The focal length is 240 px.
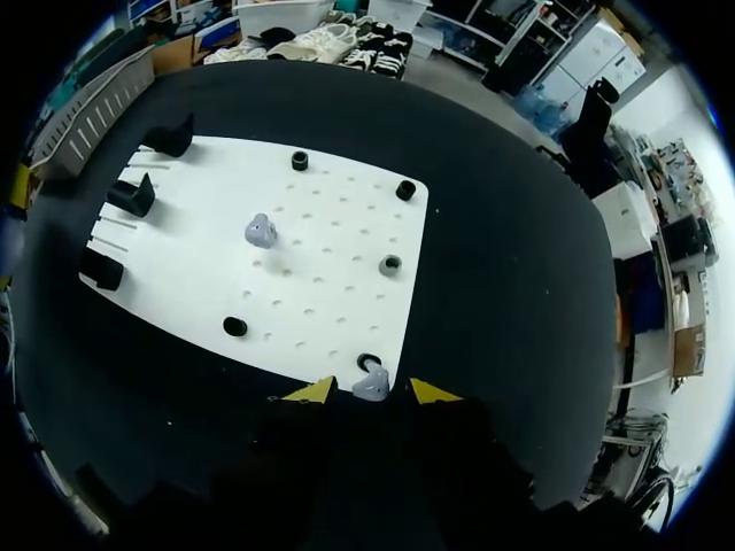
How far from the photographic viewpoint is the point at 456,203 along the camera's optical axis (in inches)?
7.52

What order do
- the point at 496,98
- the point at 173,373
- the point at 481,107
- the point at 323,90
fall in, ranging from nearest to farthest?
the point at 173,373 → the point at 323,90 → the point at 481,107 → the point at 496,98

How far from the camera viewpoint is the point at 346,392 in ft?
0.46

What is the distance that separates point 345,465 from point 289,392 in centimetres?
6.3

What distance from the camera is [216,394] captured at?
0.12 m

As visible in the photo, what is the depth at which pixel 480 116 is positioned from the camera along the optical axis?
0.24 metres

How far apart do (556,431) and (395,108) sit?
0.39 metres

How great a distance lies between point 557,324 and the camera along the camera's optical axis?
194 mm

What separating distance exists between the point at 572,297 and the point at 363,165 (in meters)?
0.26

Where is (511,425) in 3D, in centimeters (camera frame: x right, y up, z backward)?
(12.0, -11.9, -16.0)

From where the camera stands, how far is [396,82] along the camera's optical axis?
0.737 feet

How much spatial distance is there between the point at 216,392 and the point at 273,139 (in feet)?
0.66

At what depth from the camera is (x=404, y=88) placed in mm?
223

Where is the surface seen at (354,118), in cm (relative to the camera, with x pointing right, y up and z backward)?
(-1.8, 16.3, -19.1)

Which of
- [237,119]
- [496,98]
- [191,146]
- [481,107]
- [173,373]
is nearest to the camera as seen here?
[173,373]

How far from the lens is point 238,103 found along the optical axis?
17.0cm

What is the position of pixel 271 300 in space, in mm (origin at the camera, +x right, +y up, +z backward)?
(-60, -7, -135)

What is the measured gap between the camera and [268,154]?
15.5 centimetres

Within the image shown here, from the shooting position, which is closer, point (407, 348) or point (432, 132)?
point (407, 348)

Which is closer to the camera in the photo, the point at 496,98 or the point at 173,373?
the point at 173,373

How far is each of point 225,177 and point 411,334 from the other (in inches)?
7.00

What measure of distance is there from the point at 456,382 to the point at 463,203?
14.8 cm
